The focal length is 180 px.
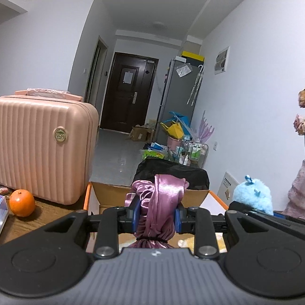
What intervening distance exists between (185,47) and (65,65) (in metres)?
2.40

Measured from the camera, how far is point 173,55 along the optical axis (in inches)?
159.93

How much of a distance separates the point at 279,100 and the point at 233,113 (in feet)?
2.11

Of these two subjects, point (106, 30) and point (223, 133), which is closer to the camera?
point (223, 133)

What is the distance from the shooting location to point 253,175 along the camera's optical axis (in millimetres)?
1059

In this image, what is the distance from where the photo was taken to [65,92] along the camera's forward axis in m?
0.37

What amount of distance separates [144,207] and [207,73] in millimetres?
2729

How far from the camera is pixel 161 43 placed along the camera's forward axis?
12.714 feet

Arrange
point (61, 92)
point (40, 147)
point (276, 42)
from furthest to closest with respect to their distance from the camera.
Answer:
point (276, 42) > point (61, 92) > point (40, 147)

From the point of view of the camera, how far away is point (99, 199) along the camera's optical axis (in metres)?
0.40

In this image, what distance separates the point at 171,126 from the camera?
2.58m

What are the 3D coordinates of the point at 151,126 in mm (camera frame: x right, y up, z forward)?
(-22, 655, 4413)

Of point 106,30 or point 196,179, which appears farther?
point 106,30

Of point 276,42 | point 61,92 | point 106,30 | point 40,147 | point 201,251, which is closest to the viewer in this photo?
point 201,251

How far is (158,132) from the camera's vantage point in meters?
2.97

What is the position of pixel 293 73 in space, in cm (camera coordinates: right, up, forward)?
(84.5, 48.9, 72.6)

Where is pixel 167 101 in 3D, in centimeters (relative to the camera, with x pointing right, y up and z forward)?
(24.4, 83.1, 278.6)

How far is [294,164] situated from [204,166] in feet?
4.14

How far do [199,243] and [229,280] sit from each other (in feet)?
0.08

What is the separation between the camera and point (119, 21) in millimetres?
3103

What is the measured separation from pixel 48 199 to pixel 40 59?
2.73 metres

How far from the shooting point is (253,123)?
1.16m

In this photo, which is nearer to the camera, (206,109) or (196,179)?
(196,179)
